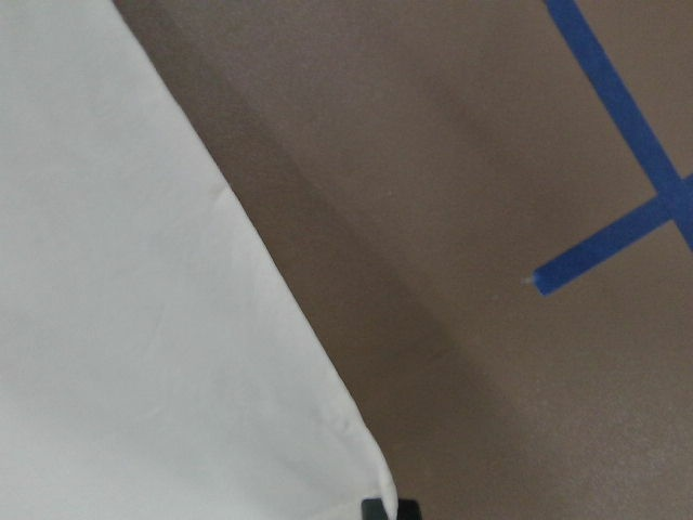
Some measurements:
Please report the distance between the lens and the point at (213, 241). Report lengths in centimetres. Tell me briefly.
Roughly 17.7 cm from the viewpoint.
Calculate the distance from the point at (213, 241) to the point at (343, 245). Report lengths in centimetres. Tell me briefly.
4.6 cm
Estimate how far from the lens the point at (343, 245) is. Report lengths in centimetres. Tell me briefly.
Roughly 18.2 cm from the viewpoint.
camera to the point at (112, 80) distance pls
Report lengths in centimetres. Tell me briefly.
17.9 cm.
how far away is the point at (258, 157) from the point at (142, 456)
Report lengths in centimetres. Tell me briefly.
Close to 11.4 cm.
